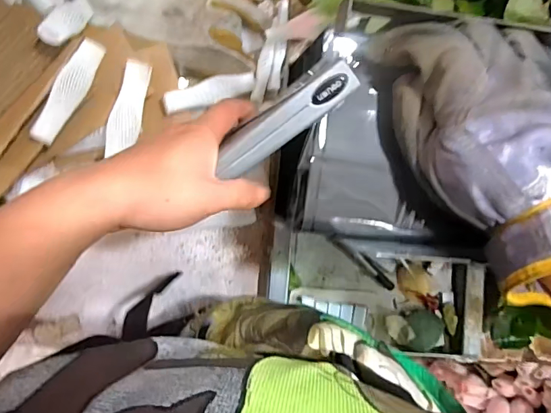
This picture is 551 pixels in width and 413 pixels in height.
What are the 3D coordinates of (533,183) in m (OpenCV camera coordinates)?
(0.145, -0.015, 0.258)

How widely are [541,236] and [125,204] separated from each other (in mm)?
224

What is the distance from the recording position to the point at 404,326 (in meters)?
0.476

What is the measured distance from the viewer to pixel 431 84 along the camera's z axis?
0.271 m

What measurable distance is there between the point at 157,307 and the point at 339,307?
181 millimetres

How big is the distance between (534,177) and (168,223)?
0.690ft

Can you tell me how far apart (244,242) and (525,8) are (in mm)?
338

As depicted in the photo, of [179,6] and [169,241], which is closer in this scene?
[179,6]

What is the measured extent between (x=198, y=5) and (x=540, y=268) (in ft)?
1.122

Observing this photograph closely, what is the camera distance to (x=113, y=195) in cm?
23.5

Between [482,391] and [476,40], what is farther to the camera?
[482,391]

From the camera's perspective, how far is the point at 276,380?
0.544ft

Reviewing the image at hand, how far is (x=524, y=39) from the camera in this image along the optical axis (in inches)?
10.50

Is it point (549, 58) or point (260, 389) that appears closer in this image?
point (260, 389)

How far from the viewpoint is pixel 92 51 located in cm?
34.3

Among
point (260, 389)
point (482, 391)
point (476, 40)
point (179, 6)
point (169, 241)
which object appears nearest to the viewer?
point (260, 389)

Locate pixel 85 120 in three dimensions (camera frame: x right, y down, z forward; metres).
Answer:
(-0.176, -0.080, 0.387)

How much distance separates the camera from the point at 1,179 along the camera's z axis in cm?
34.5

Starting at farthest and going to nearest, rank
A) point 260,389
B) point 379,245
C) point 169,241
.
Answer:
point 169,241, point 379,245, point 260,389

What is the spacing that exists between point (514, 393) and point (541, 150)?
666 millimetres

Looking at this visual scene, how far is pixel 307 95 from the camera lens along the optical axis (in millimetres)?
265

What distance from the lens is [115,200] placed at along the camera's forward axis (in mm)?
235

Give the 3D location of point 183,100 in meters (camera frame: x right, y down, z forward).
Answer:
(-0.084, -0.096, 0.380)
